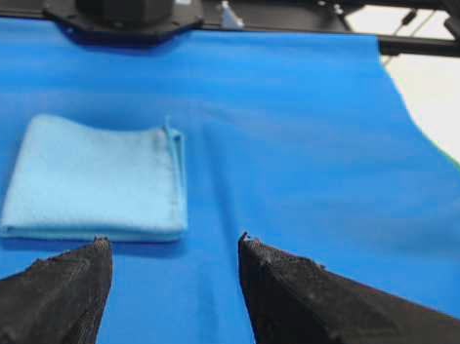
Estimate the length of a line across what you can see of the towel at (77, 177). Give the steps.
True span ≈ 14.6 cm
Endpoints: (11, 175), (185, 181)
Apparent span = √((185 − 11)² + (181 − 175)²) = 174 px
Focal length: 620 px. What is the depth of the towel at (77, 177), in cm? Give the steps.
Depth = focal length × true span / apparent span = 620 × 14.6 / 174 = 52.0 cm
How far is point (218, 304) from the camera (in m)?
0.45
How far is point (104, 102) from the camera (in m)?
0.65
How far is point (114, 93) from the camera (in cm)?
66.6
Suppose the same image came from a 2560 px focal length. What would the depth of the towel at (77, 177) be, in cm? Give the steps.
Depth = focal length × true span / apparent span = 2560 × 14.6 / 174 = 214.8 cm
